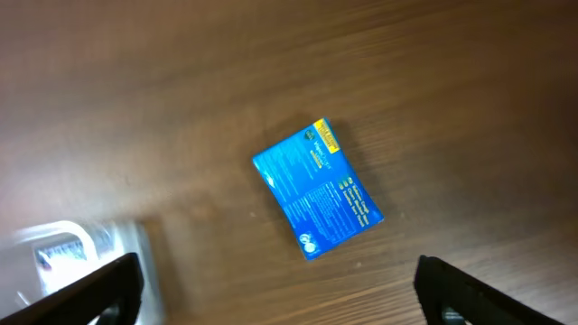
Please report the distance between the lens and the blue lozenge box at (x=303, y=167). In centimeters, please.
27.4 cm.
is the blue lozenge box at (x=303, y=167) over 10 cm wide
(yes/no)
No.
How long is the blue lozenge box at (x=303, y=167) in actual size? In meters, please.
0.109 m.
